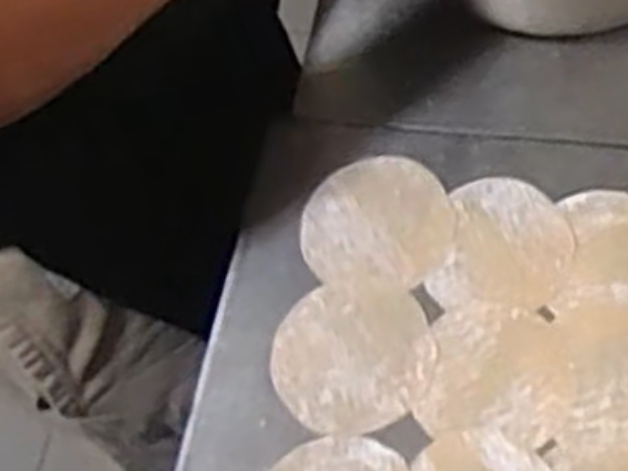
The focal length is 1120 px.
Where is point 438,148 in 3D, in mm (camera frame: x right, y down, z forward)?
(72, -50, 643)

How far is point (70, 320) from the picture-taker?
0.715 metres

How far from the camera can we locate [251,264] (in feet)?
2.033

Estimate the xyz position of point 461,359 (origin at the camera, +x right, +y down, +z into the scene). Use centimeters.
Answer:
(7.6, 6.3, 57.4)

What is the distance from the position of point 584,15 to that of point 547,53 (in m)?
0.036

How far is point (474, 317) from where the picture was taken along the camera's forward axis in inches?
22.91

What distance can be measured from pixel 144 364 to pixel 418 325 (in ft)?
0.827

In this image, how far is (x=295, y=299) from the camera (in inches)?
23.76

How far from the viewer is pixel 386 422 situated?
0.564m

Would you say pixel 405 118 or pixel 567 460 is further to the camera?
pixel 405 118

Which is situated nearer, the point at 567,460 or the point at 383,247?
the point at 567,460

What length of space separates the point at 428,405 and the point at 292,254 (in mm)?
114

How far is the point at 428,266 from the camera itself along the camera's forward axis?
0.601 meters

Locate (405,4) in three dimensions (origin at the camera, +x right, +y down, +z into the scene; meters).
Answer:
(0.058, -0.149, 0.715)

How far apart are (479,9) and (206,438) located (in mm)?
275

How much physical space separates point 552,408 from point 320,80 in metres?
0.243

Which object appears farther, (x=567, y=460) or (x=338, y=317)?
(x=338, y=317)

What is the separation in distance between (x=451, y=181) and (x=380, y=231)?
0.051m

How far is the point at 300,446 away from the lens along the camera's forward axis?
0.567 m

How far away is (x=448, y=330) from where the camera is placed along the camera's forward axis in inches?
22.86

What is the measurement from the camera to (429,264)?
60.2 centimetres
